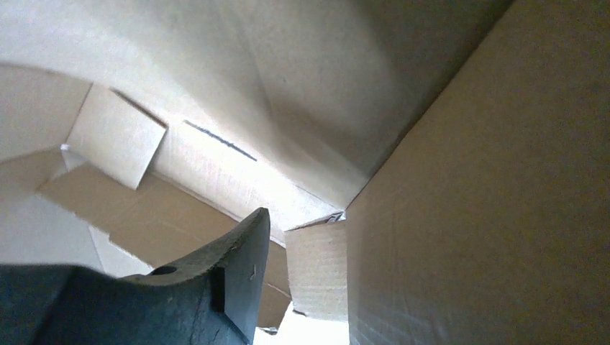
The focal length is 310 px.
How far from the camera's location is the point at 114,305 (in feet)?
0.10

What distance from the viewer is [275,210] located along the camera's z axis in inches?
8.92

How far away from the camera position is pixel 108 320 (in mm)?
30

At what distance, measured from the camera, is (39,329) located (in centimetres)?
3.0

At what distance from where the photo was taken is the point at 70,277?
0.109ft

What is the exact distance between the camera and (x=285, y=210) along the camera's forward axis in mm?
223
